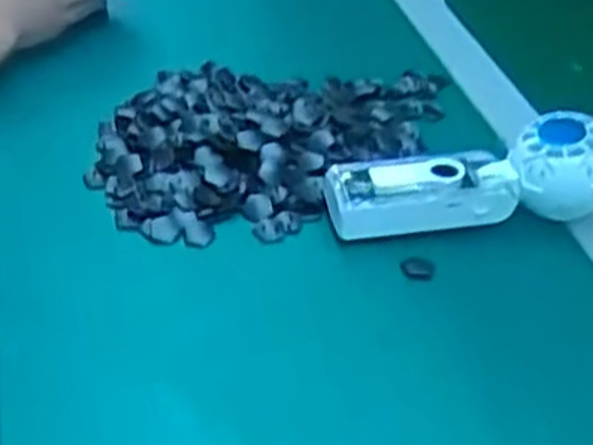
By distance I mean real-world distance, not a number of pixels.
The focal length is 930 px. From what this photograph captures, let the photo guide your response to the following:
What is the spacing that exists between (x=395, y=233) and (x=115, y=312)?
0.573ft

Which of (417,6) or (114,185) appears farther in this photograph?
(417,6)

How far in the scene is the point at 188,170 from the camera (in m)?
0.58

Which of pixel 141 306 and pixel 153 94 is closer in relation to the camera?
pixel 141 306

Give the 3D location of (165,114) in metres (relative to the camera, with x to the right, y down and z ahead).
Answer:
(-0.090, -0.074, 0.638)

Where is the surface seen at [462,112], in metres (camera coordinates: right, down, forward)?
(0.120, -0.080, 0.687)

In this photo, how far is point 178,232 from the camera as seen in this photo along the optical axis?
560mm

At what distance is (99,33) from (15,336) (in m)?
0.28

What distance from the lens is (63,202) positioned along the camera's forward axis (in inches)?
22.62

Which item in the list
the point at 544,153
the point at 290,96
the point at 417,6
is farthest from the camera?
the point at 417,6

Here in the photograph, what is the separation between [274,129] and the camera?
60.5cm

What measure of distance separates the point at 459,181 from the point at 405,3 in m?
0.54

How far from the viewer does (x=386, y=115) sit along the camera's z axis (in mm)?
648

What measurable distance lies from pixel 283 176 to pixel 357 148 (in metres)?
0.06

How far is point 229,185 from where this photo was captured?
0.58 meters

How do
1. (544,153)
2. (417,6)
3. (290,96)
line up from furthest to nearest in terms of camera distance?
1. (417,6)
2. (290,96)
3. (544,153)

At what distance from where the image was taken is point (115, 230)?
0.56 metres

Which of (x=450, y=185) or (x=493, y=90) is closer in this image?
(x=450, y=185)

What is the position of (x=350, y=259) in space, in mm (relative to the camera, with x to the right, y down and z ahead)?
(32, 22, 562)

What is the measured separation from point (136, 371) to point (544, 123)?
28.7cm

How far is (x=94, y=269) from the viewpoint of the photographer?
557 millimetres

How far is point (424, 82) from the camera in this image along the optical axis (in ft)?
2.27
